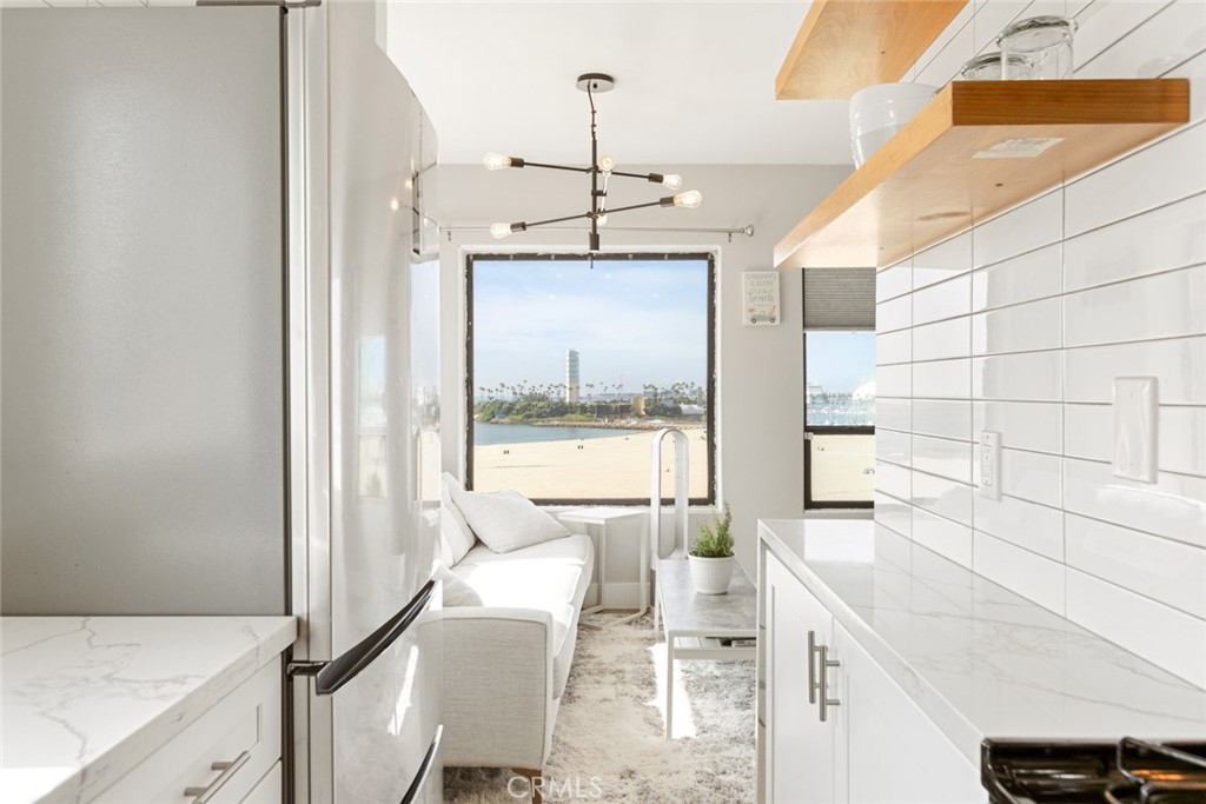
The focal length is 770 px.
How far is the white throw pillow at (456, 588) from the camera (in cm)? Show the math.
Opposite edges: (436, 571), (482, 603)
True span ≈ 17.7 cm
Apparent span = √((482 − 436)² + (603 − 571)²) = 56 px
Distance from the camera = focal length × true span / apparent span = 770 × 17.7 / 56 = 243.4 cm
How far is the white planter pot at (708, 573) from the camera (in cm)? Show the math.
Opposite edges: (689, 570), (733, 570)
True span ≈ 18.1 cm
Apparent span = 733 − 689 = 44 px
Distance from the camera = focal length × true span / apparent span = 770 × 18.1 / 44 = 316.8 cm
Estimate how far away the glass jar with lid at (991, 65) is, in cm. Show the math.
Opposite edges: (962, 66), (1031, 66)
True span ≈ 9.9 cm
Apparent span = 1031 − 962 = 69 px
Distance from the camera = focal length × true span / apparent span = 770 × 9.9 / 69 = 110.5 cm
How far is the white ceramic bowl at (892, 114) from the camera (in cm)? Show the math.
Opposite edges: (854, 168), (937, 89)
True span ≈ 19.6 cm
Apparent span = √((937 − 854)² + (168 − 89)²) = 115 px
Distance from the camera = focal length × true span / apparent span = 770 × 19.6 / 115 = 131.2 cm
